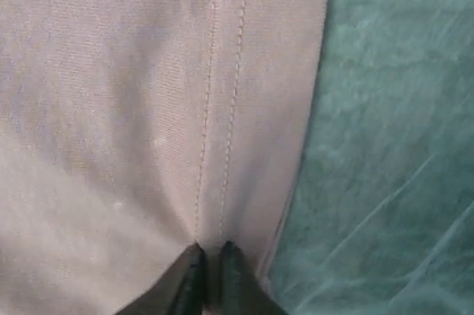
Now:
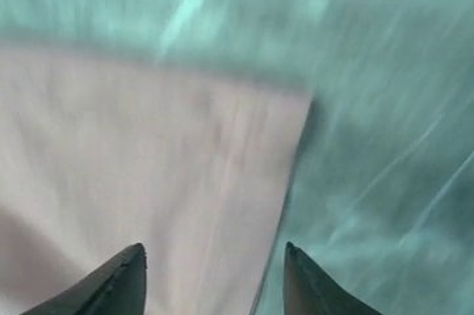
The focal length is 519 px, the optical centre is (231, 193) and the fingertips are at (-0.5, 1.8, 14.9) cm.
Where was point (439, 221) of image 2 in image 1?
[441, 273]
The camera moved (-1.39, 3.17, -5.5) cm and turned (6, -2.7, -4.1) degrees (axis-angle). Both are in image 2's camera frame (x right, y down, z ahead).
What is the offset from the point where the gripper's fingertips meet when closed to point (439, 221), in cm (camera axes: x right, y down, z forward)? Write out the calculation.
Match in image 1: (441, 273)
Lens distortion: small
Without the rotation = (441, 273) rotated by (-6, 2.7, 4.1) degrees = (467, 349)
Shift in y = 349 − 221 = 128 px
Pixels from centre = 349 − 193 = 156 px
Depth = (focal length × move down − pixels from centre × move ahead) ÷ shift = (519 × 3.17 − 156 × (-5.5)) ÷ 128 = (1645.23 − (-858)) ÷ 128 = 2503.23 ÷ 128 = 19.6 cm
Right of the camera = (x − centre x) × depth ÷ focal length = (439 − 231) × 19.6 ÷ 519 = 7.9 cm
Down from the camera = (y − centre y) × depth ÷ focal length = (221 − 193) × 19.6 ÷ 519 = 1.1 cm
From the fingertips = (right, down, depth) − fingertips = (7.9, 1.1, 19.6) − (-0.5, 1.8, 14.9) = (8.4, -0.7, 4.7) cm
If I closed now, would that point be between the fingertips? no
